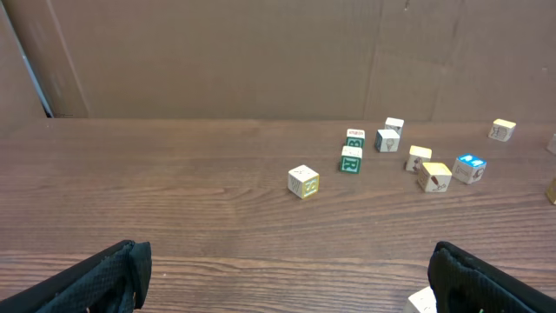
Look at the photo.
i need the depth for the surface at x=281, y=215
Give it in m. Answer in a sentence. The surface at x=281, y=215 appears at a camera distance of 0.355 m.
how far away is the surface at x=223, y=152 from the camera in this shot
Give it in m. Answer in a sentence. The depth of the surface at x=223, y=152 is 0.495 m.
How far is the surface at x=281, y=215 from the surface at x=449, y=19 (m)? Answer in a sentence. Going straight from the surface at x=281, y=215 to the surface at x=449, y=19 covers 0.476 m.
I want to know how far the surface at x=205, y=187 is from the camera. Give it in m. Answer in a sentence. The camera's distance to the surface at x=205, y=187 comes out to 0.406 m.
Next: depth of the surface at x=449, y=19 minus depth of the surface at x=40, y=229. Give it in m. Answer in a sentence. Behind the surface at x=40, y=229, at a greater camera distance, sits the surface at x=449, y=19, by 0.177 m.
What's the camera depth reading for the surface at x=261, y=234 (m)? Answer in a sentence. The surface at x=261, y=234 is at a depth of 0.327 m.
